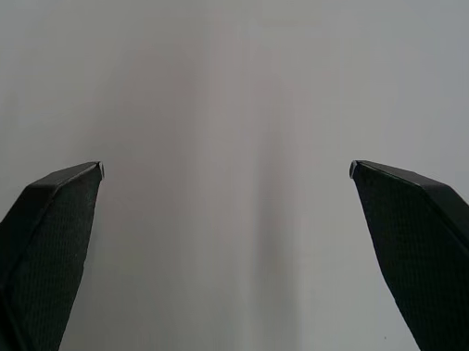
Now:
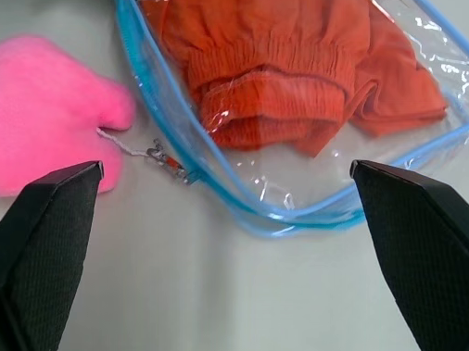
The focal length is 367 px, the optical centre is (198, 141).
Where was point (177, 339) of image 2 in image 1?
hidden
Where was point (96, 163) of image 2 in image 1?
on the gripper
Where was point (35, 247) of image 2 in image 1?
on the gripper
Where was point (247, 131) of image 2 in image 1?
moved
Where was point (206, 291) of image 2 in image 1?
hidden
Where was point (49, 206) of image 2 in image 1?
on the gripper
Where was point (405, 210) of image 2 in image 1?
on the gripper
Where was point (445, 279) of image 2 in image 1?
on the gripper
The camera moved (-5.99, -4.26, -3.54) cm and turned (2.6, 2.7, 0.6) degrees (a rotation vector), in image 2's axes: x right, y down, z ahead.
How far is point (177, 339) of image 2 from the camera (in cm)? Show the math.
Same point in image 1: hidden, so can't triangulate
Estimated depth ≈ 18.1 cm
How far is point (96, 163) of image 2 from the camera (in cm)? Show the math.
Same point in image 1: it moves with the camera, so can't triangulate
Estimated depth ≈ 9.8 cm
